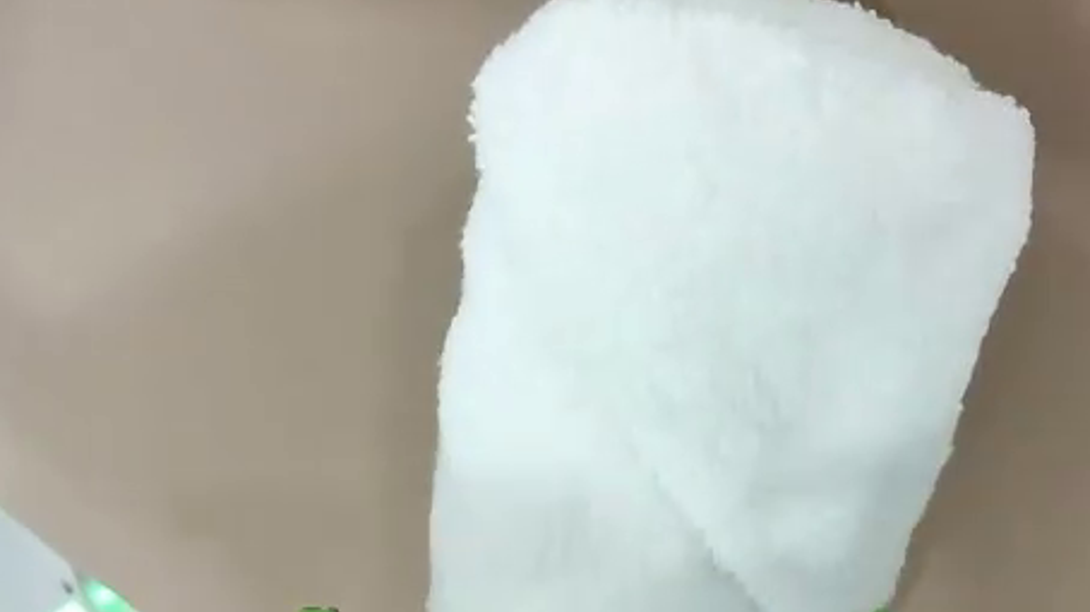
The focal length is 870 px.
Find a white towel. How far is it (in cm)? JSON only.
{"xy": [743, 236], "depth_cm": 9.9}
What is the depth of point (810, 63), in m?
0.092
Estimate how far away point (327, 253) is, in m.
0.212
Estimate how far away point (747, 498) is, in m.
0.111
